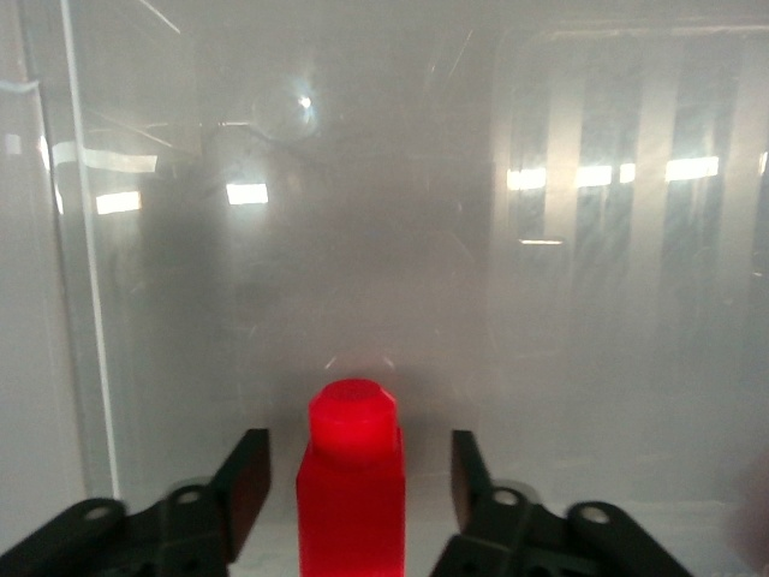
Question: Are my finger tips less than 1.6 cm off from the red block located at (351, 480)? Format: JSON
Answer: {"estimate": false}

